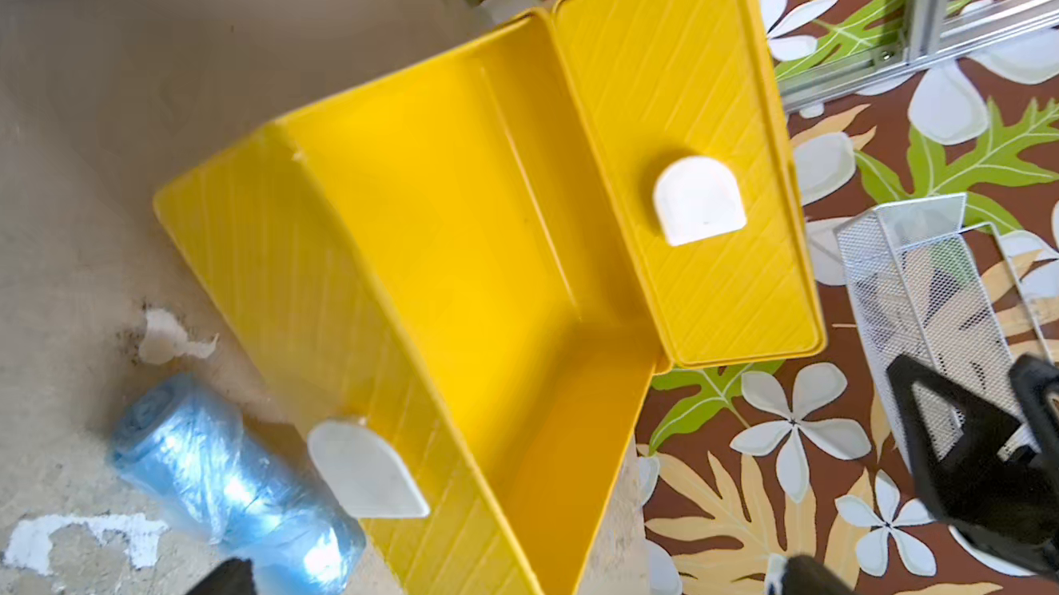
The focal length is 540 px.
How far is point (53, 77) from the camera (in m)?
0.198
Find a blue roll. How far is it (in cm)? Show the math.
Position in the image: (229, 491)
Opposite edges: (134, 403), (343, 588)
Size in pixels = sqrt((343 - 134)^2 + (588 - 403)^2) = 279 px
Real size: about 10.6 cm
Distance = focal length * real size / size in pixels = 540 * 10.6 / 279 = 20.5 cm
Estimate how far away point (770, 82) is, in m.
0.215
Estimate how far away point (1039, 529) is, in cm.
24.7
